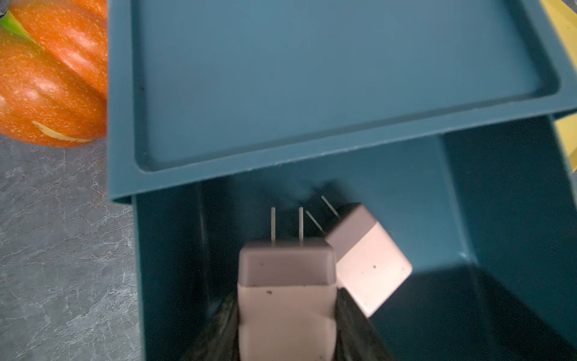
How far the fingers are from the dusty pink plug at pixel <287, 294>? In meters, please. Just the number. 0.021
